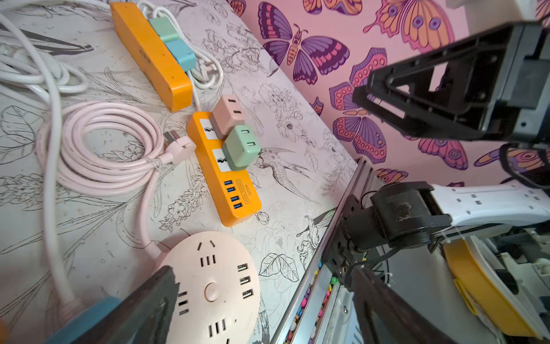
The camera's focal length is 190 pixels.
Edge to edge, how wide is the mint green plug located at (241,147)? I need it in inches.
1.9 in
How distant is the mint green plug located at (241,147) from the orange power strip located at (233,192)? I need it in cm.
5.6 cm
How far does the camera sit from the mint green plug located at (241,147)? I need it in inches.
9.6 in
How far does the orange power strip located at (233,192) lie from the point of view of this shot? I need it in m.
0.250 m
